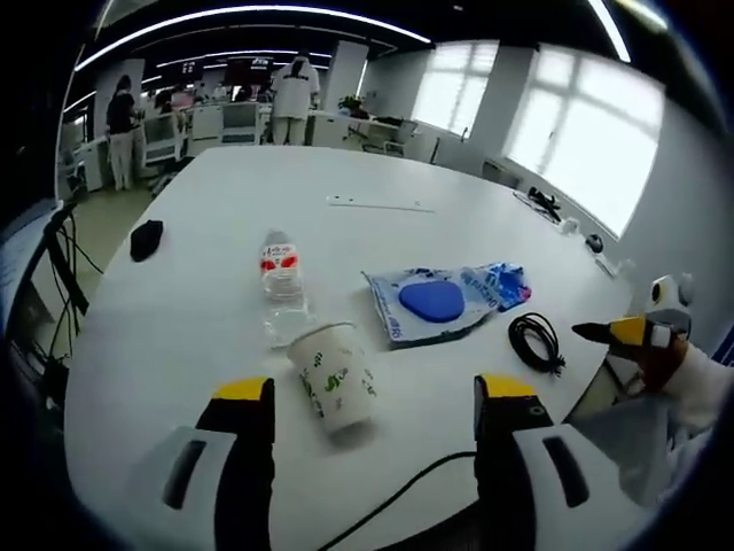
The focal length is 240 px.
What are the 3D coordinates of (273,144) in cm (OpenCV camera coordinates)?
(-113.0, -144.4, 225.8)

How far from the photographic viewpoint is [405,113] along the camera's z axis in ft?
13.72

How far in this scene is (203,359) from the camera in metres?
0.20

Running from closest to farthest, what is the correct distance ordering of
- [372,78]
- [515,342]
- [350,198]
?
[515,342]
[350,198]
[372,78]

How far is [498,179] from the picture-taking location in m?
2.08

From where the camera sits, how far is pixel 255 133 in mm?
1996

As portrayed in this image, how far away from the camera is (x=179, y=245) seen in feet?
1.01

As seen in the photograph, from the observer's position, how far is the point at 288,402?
19.6 centimetres

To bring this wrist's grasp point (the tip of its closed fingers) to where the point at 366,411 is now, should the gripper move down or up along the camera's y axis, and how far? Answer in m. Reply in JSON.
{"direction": "down", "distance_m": 0.054}

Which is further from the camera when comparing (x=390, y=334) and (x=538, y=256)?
(x=538, y=256)

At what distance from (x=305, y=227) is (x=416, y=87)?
197.59 inches

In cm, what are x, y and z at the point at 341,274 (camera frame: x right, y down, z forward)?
(-4.9, 0.2, 35.3)

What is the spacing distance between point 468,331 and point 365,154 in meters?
0.96

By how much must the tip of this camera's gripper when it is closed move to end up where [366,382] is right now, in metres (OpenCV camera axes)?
(-0.004, 0.035, 0.053)

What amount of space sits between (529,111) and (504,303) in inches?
117.40

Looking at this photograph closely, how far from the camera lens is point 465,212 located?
0.71 meters

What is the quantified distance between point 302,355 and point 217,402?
0.359 feet

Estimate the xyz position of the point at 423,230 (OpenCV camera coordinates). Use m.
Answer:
(0.111, -0.098, 0.536)

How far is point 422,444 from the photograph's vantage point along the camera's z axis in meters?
0.19

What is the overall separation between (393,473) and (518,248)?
666 mm

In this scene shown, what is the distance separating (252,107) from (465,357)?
2.72 m

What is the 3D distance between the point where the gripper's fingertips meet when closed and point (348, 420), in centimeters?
7.0

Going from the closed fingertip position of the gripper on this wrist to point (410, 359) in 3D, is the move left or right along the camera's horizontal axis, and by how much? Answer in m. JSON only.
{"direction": "right", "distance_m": 0.044}

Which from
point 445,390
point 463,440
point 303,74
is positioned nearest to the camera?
point 463,440

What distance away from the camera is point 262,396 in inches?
3.36

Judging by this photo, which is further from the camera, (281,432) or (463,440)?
(463,440)

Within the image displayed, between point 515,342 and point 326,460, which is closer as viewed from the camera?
point 326,460
